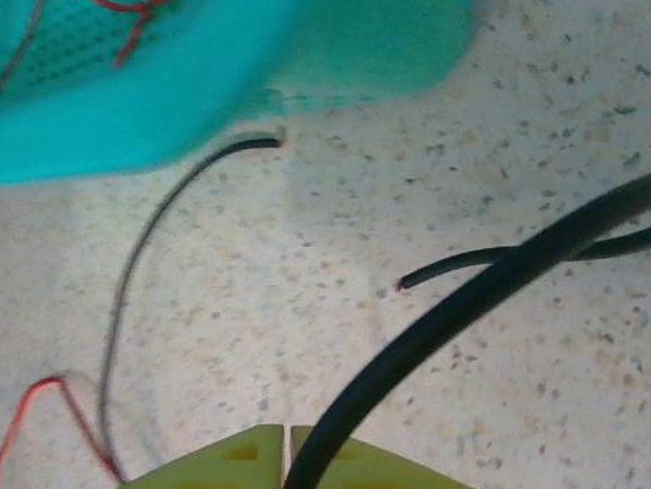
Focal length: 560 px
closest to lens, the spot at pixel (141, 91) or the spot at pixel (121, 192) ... The spot at pixel (141, 91)
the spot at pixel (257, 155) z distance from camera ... 199 millimeters
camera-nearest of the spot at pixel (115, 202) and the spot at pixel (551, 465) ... The spot at pixel (551, 465)
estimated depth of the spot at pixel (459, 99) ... 154 millimeters
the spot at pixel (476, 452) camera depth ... 148 millimeters
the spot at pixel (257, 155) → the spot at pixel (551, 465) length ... 131 millimeters
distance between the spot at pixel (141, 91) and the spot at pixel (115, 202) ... 206 millimeters
